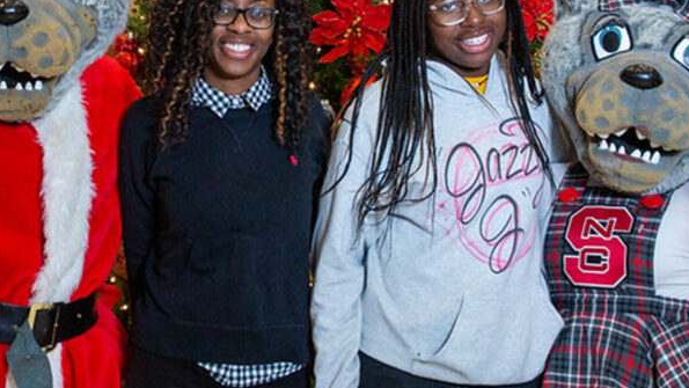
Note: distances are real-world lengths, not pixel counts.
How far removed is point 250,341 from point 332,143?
0.38 meters

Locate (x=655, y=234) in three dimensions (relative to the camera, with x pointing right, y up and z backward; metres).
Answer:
(0.50, -0.07, -1.69)

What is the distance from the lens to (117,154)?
175 cm

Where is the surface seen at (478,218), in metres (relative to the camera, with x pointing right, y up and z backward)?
(0.22, -0.04, -1.65)

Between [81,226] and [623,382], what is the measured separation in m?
0.91

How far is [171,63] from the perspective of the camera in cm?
175

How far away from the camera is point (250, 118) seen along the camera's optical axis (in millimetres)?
1717

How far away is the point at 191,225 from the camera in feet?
5.41

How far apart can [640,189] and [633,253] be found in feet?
0.34

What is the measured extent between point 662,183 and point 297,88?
0.63 m

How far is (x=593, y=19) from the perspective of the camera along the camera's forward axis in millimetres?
1733

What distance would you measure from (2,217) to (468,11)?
85cm

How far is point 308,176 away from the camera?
1.72 m

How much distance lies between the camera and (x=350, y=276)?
5.42ft

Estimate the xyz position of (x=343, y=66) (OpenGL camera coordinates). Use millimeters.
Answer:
(-3, 319, -2519)

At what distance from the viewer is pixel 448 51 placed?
1703 mm

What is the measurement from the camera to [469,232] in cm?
165

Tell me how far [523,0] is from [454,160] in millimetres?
723
